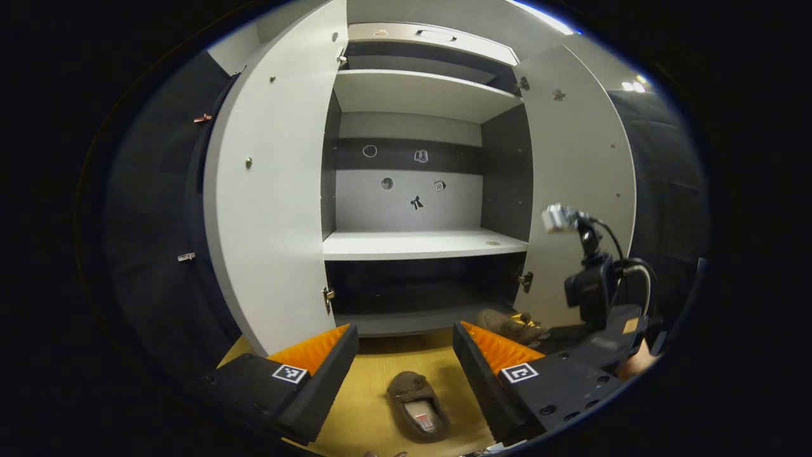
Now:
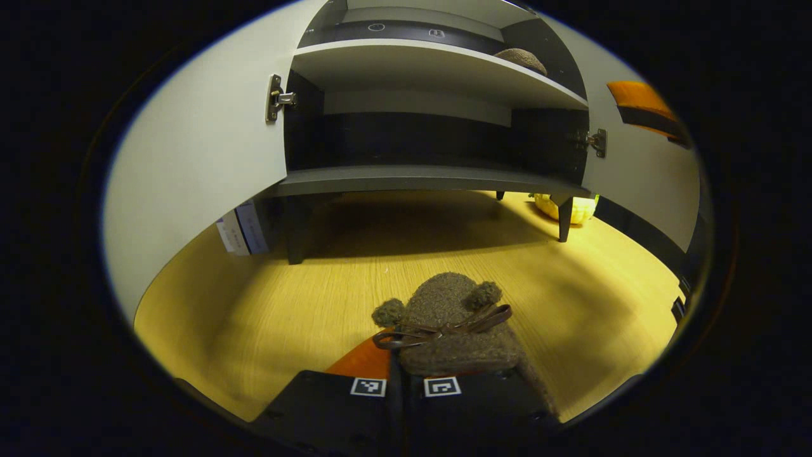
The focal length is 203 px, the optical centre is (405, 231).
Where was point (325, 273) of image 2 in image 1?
[356, 364]
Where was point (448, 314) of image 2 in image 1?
[409, 385]
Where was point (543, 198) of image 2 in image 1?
hidden
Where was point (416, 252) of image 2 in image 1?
[402, 352]
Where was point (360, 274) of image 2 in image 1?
[373, 365]
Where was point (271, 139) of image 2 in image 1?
[329, 317]
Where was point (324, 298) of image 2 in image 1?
[358, 376]
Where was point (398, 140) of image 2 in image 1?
[392, 270]
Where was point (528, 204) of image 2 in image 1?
hidden
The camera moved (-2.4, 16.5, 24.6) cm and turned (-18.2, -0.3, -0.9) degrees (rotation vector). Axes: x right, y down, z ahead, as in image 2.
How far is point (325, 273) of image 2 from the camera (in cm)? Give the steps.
Same point in image 1: (356, 364)
Lens distortion: too large to triangulate
Depth by eye ≈ 22.8 cm
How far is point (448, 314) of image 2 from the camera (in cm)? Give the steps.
Same point in image 1: (409, 385)
Lens distortion: too large to triangulate
Depth by eye ≈ 12.4 cm
